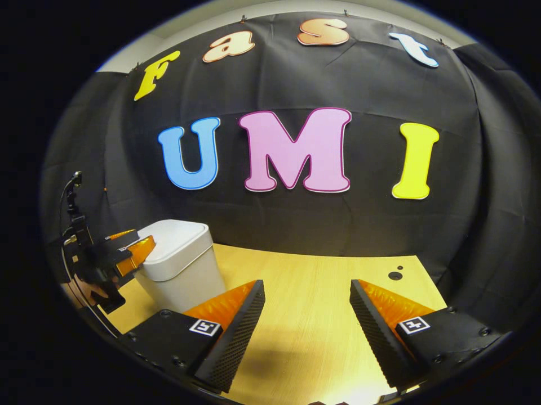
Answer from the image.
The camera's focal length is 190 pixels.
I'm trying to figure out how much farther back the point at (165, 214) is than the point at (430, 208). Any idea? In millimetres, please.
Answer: Approx. 305mm
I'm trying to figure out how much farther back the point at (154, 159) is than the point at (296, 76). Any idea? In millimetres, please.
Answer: Approx. 189mm
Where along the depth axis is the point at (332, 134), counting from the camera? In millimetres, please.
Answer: Approx. 531mm
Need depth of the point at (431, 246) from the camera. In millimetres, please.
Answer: Approx. 558mm
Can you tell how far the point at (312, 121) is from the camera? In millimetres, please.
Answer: Approx. 531mm
